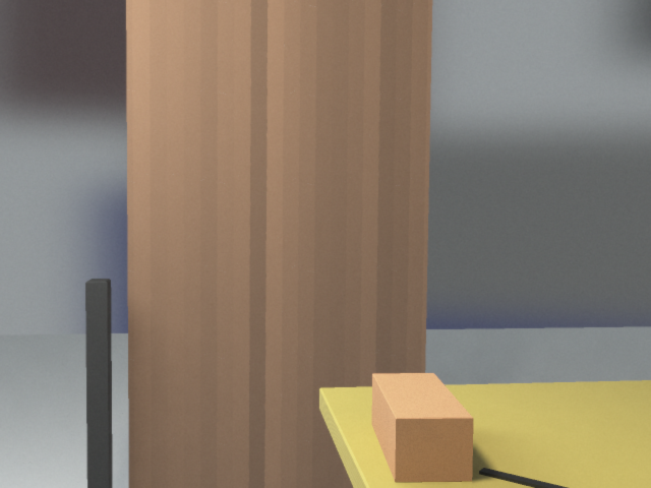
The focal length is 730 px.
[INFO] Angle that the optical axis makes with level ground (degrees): 3
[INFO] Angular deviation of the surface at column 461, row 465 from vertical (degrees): 0
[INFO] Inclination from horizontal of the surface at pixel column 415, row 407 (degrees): 0
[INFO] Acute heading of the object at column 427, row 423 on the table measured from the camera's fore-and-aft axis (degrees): 3
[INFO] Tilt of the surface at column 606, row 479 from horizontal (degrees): 0
